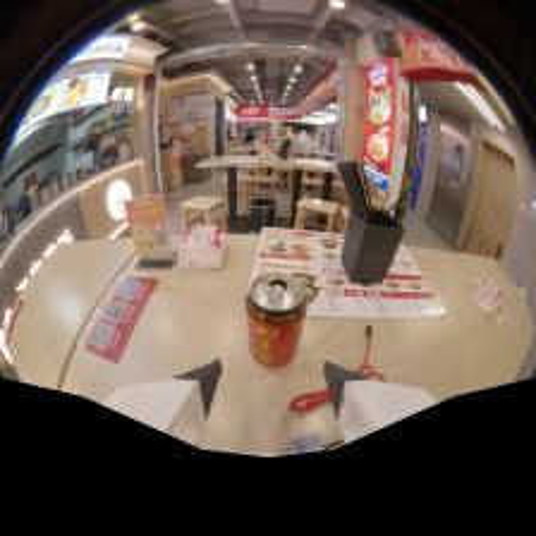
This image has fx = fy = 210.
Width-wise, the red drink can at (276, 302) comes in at 5.1 cm.
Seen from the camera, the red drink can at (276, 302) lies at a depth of 19.0 cm.
